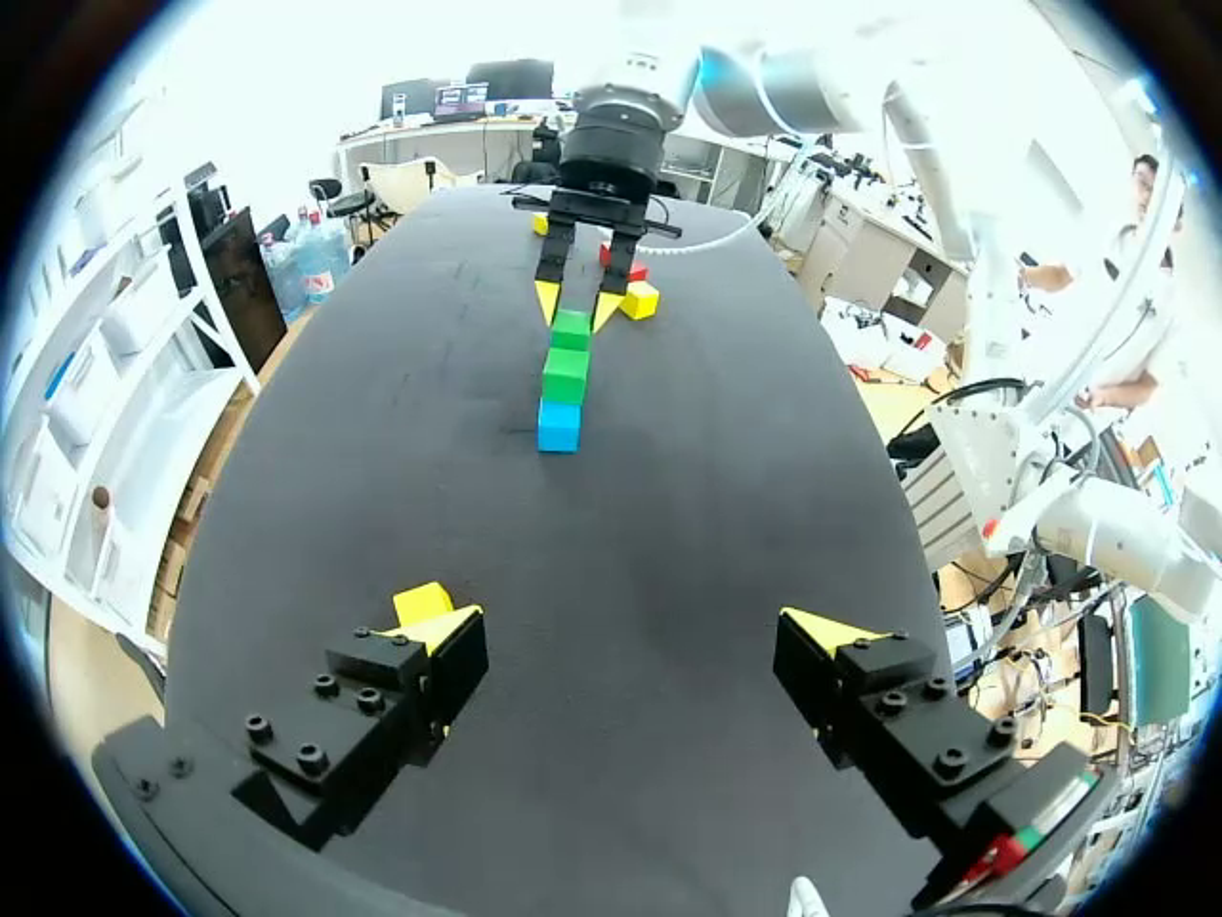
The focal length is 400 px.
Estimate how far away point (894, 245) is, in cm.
146.4
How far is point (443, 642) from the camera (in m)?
0.084
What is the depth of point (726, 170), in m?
2.136
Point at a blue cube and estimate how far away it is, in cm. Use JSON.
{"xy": [558, 419], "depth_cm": 29.0}
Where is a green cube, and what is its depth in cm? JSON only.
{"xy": [566, 367], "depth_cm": 28.1}
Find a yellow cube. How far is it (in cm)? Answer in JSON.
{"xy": [422, 602], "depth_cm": 20.0}
